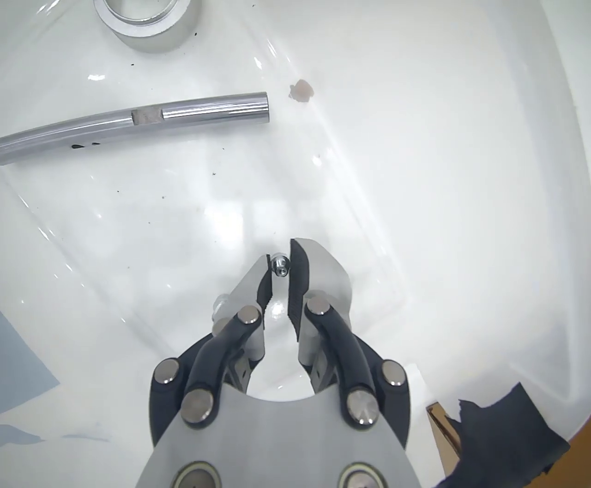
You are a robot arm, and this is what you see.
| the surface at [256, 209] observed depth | 0.138m |
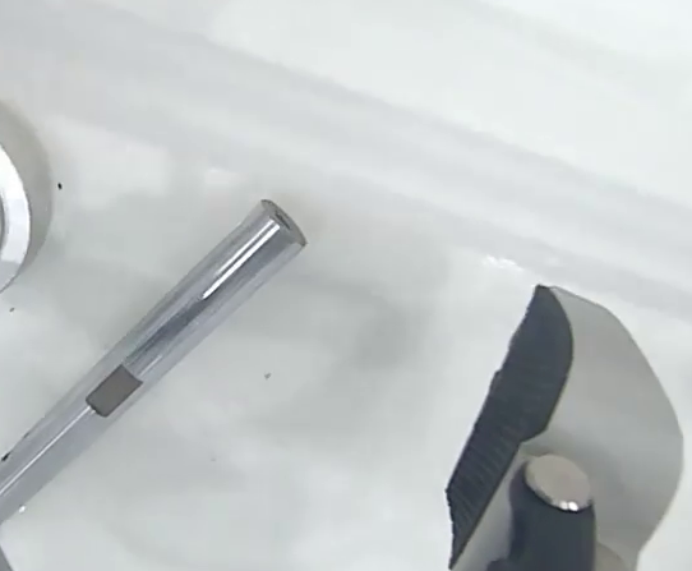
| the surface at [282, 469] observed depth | 0.184m |
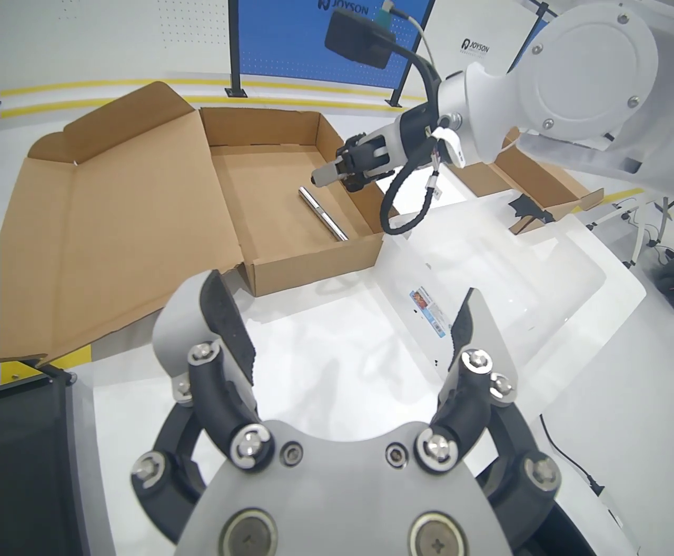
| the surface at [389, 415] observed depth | 0.258m |
